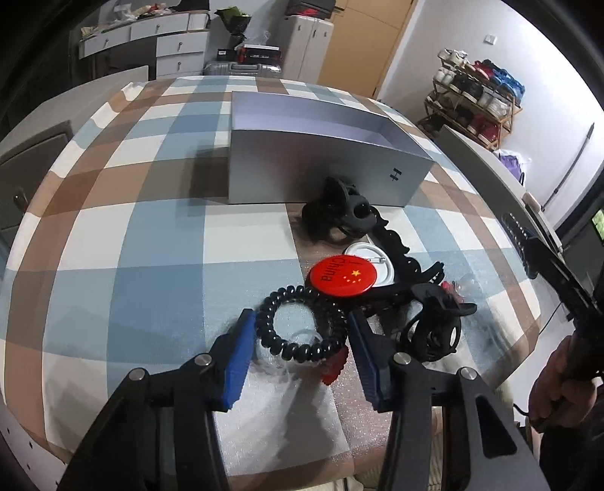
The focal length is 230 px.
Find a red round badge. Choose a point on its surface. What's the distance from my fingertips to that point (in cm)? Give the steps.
Where the fingertips would meet: pixel (302, 318), depth ≈ 13.1 cm
Red round badge: pixel (340, 275), depth ≈ 13.9 cm
Forward = object depth − fingertip depth = 13.9 − 13.1 = 0.8 cm
Right of the fingertips ≈ 2.3 cm
Down from the fingertips ≈ -2.5 cm
Straight-line distance = √(forward² + right² + down²) = √(0.8² + 2.3² + (-2.5)²) = 3.5 cm
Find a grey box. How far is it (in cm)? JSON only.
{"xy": [288, 142], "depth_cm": 14.0}
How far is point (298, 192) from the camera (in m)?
0.181
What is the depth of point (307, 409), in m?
0.103
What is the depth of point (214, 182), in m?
0.184
